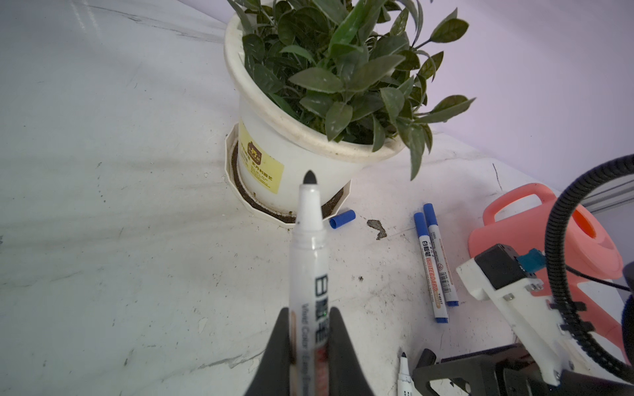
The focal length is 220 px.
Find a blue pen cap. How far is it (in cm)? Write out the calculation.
Position in the image: (344, 217)
Endpoints: (330, 224), (354, 212)
Apparent size = √((354 − 330)² + (224 − 212)²) = 27 px
Actual size ≈ 3.5 cm
Distance from the camera = focal length × actual size / apparent size = 220 × 3.5 / 27 = 28.5 cm
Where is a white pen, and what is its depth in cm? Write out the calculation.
Position in the image: (309, 329)
Endpoints: (290, 283), (327, 283)
Apparent size = 327 − 290 = 37 px
Actual size ≈ 1.2 cm
Distance from the camera = focal length × actual size / apparent size = 220 × 1.2 / 37 = 7.1 cm
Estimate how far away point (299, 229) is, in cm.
7.2
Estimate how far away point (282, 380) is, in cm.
5.6
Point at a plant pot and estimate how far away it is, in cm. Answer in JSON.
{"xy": [282, 150], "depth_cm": 16.9}
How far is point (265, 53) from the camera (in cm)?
15.7
